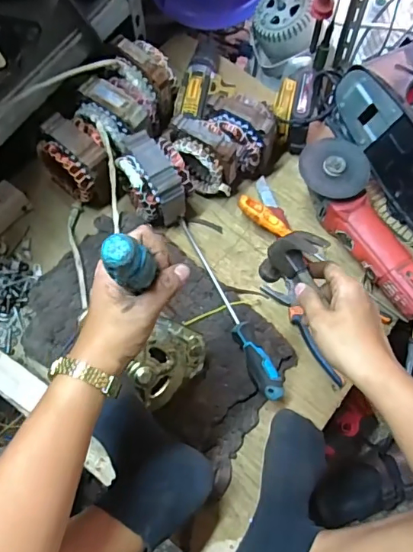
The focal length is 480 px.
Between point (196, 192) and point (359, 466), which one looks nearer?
point (196, 192)

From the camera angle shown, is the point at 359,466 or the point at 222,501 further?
the point at 359,466

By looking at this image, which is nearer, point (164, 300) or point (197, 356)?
point (164, 300)

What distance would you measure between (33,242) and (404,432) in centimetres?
58.7

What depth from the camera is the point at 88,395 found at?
1.181ft

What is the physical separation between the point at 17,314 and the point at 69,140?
255mm

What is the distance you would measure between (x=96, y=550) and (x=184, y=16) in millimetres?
845

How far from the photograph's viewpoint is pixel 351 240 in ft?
2.249

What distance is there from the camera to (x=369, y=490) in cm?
84.0

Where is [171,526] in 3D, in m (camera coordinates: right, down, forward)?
(-0.035, 0.257, 0.473)

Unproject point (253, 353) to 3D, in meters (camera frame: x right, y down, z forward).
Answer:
(0.063, 0.103, 0.623)

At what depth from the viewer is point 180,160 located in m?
0.681

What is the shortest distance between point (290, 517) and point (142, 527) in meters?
0.180

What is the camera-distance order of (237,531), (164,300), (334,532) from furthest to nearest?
(237,531), (334,532), (164,300)

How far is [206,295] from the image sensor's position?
0.682m

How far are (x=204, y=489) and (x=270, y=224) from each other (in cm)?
37.6

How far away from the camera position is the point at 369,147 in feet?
2.359

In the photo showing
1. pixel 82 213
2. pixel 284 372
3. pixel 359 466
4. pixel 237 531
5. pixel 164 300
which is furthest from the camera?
pixel 359 466

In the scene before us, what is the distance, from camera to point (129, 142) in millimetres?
702

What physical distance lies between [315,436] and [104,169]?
18.32 inches

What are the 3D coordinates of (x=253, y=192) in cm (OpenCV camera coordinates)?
(7.6, -13.1, 77.2)

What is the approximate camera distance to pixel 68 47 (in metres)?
0.765

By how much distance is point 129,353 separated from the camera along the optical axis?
0.376m
